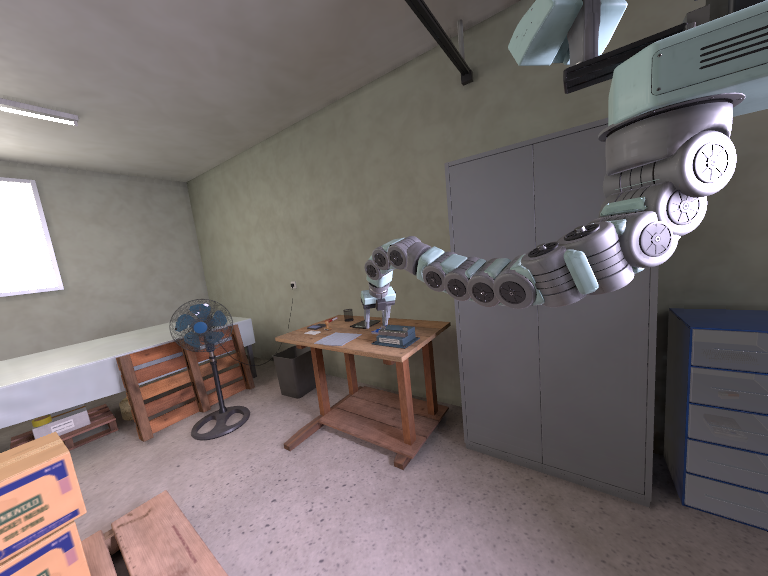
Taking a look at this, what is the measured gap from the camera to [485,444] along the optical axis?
1.756 metres

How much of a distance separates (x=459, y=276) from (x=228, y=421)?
2.679 meters

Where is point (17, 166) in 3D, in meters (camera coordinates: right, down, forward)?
(-3.987, -1.322, 3.042)

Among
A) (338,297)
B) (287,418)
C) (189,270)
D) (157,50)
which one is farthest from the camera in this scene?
(189,270)

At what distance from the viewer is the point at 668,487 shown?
4.688ft

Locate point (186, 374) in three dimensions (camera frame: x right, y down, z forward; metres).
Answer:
(-1.873, 0.820, 2.652)

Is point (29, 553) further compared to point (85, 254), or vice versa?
point (85, 254)

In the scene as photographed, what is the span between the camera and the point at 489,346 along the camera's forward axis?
5.360 feet

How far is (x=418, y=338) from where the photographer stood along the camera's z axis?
5.854ft

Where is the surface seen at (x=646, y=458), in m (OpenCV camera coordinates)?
(1.225, 0.796, 1.305)

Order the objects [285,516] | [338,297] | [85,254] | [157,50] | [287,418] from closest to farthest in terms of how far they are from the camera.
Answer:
1. [285,516]
2. [157,50]
3. [287,418]
4. [338,297]
5. [85,254]

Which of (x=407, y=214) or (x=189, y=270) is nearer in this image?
(x=407, y=214)

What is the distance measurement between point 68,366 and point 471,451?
3.042 m

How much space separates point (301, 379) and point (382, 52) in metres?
2.774

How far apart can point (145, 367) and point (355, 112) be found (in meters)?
2.864

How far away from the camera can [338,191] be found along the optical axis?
2658 millimetres

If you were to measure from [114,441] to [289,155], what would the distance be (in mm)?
3030

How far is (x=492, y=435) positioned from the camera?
1.719 meters

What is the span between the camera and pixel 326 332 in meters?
2.179

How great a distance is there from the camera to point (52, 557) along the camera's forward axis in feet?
3.490

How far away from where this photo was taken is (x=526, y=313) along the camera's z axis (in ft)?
4.888

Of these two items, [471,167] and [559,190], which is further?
[471,167]

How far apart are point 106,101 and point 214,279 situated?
2626 millimetres
